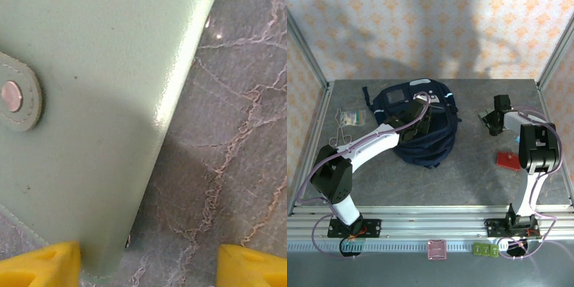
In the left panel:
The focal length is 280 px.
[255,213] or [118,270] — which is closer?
[255,213]

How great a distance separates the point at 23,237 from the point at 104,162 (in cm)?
7.8

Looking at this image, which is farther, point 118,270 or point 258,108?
point 118,270

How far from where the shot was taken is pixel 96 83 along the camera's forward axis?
8.4cm

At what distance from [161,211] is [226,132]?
0.036 meters

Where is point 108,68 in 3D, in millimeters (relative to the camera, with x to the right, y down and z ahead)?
(-10, -22, 82)

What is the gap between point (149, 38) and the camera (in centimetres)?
7.6

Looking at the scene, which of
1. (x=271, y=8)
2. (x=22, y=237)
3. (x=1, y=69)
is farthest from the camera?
(x=22, y=237)

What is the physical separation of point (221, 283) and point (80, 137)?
6.4cm

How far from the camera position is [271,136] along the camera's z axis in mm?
77

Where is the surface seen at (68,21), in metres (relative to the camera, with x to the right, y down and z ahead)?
(-0.022, -0.037, 0.085)

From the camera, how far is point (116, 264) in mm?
102

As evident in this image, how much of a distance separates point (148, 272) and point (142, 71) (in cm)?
7.4

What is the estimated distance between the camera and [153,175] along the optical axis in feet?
0.317

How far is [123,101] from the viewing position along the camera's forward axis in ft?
0.268

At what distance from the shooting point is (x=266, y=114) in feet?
0.253

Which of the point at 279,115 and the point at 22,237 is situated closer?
the point at 279,115

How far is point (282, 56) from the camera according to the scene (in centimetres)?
7.3

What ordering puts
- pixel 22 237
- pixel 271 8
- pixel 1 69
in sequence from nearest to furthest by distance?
pixel 271 8
pixel 1 69
pixel 22 237

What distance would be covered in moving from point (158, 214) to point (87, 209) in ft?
0.079

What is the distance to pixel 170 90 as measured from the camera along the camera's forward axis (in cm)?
7.7

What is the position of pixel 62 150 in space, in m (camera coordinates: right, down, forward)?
(-0.027, 0.002, 0.095)

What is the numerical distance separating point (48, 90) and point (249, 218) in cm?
7.5
